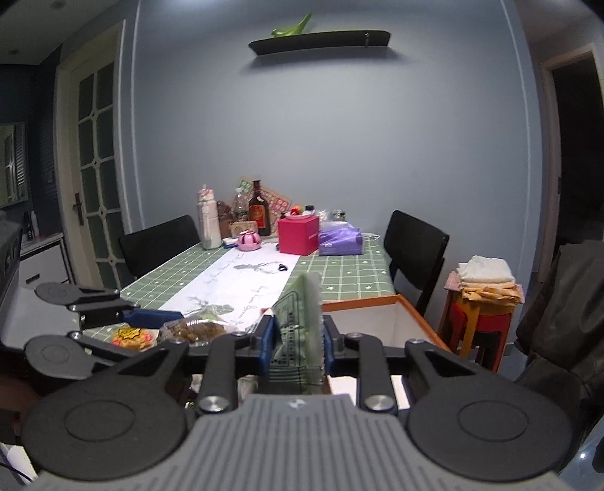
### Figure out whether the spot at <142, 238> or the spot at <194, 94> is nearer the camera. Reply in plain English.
It looks like the spot at <142, 238> is nearer.

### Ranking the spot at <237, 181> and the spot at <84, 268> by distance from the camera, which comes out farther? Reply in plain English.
The spot at <84, 268> is further away.

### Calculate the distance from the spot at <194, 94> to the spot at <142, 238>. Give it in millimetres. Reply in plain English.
Estimated: 767 mm.

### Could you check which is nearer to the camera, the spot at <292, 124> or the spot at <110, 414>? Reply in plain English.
The spot at <110, 414> is closer to the camera.

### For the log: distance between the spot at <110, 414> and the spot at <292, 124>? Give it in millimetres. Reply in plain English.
Roughly 1275 mm in a straight line.

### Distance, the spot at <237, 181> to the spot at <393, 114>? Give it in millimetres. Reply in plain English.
Approximately 779 mm.

